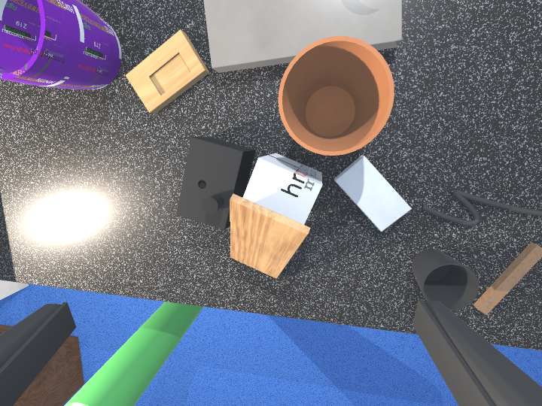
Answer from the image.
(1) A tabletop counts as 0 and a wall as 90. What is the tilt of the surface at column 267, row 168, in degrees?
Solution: 0
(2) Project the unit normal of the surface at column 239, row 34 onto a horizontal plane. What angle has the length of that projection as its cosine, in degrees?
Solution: 90
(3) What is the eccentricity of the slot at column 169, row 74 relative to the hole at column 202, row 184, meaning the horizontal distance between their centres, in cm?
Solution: 12.3
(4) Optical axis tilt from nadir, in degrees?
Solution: 15
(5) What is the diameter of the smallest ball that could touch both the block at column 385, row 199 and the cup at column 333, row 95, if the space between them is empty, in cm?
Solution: 2.6
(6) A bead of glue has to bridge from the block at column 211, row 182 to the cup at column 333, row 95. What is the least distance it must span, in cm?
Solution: 5.5
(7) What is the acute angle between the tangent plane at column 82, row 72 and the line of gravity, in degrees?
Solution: 4
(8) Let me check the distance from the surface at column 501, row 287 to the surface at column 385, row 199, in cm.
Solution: 15.8
